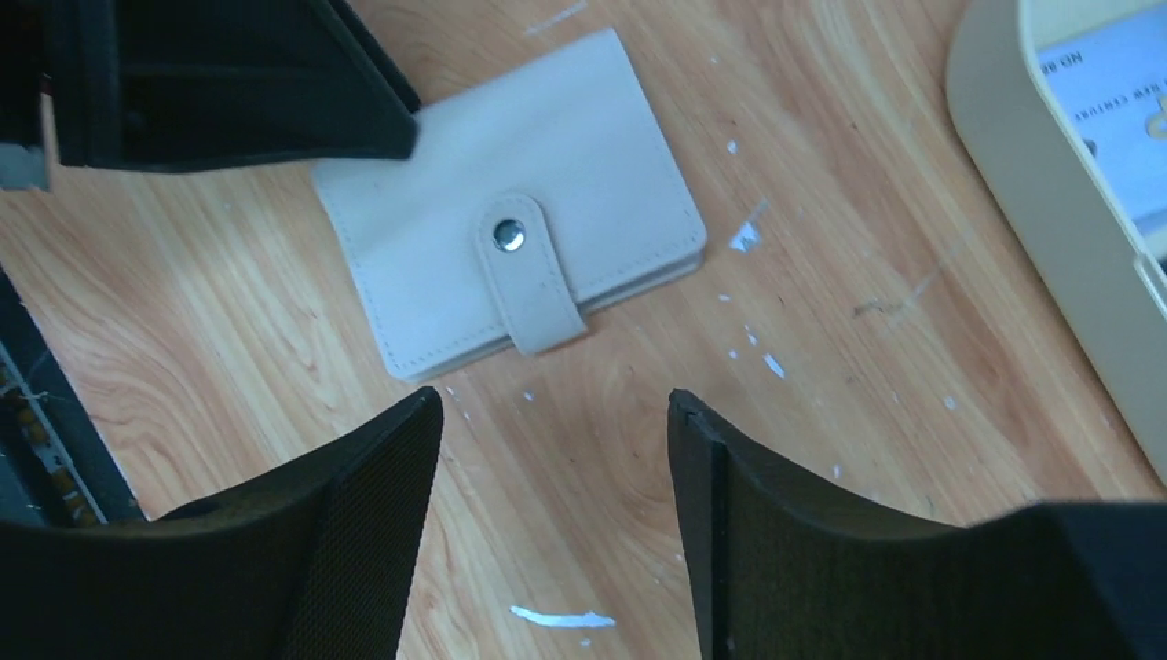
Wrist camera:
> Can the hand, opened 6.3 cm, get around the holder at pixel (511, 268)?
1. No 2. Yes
1. No
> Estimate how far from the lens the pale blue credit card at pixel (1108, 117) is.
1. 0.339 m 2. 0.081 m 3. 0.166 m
3. 0.166 m
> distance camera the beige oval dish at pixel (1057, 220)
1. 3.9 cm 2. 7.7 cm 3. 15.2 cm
3. 15.2 cm
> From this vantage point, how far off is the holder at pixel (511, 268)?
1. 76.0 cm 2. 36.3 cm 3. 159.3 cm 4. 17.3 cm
4. 17.3 cm
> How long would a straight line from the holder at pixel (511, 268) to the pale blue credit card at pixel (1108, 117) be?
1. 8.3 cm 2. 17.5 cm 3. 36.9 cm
2. 17.5 cm
